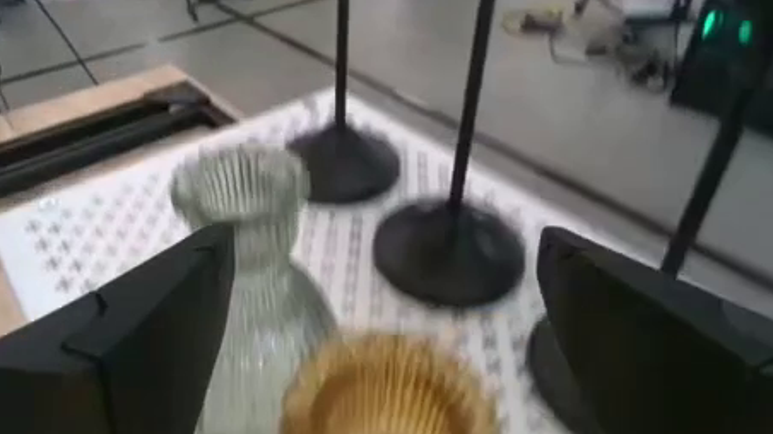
The approach-axis offset between the TCP and the black thin-stemmed candle stick holder at (x=353, y=161) is 17.5 cm.
